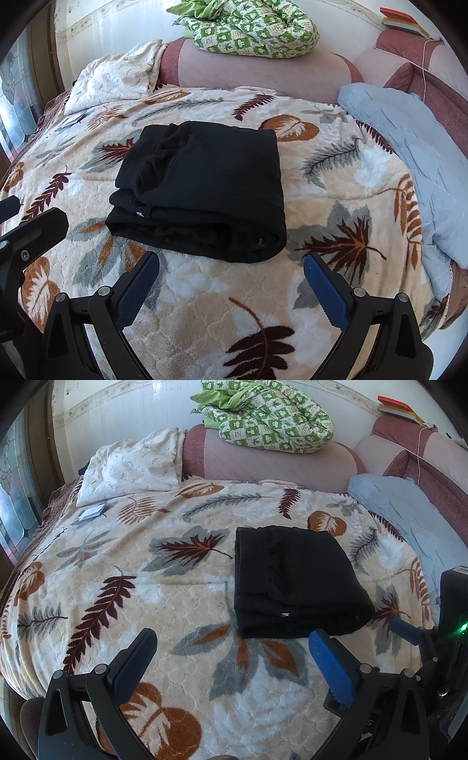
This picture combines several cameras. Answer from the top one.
Input: Could you figure out which of the spot at pixel <334, 174> and the folded black pants at <204, 187> is farther away?
Output: the spot at pixel <334, 174>
Input: How far is the bed at <336, 181> to the spot at pixel <147, 91>?
Output: approximately 57.0 centimeters
Input: Is the spot at pixel <162, 166> or the bed at <336, 181> the nearer one?
Output: the spot at pixel <162, 166>
Input: Say the depth of the spot at pixel <222, 113>.
Output: approximately 37.0 centimeters
Input: how far away is the spot at pixel <195, 177> from the camera in this shot
Output: approximately 16.3 centimeters
Input: Need depth of the spot at pixel <167, 63> from the camera.
Output: approximately 47.5 centimeters
Input: How much distance lies between the spot at pixel <162, 166> and the folded black pants at <204, 187>, point to point?
Output: approximately 6.3 centimeters
